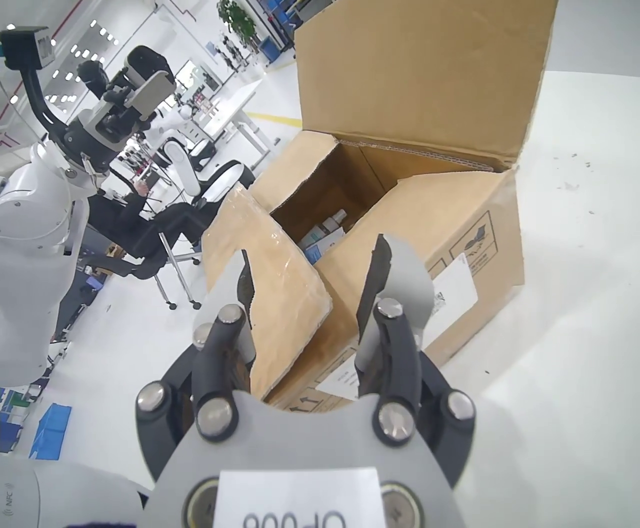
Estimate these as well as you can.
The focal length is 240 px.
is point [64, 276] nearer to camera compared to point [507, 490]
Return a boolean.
False
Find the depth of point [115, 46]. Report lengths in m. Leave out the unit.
5.34
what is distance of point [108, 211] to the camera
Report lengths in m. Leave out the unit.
1.63
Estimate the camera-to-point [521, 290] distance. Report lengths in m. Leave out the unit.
0.22
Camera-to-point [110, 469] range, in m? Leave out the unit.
1.60
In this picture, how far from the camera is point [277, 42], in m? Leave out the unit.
5.10
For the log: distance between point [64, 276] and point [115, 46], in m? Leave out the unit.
8.45
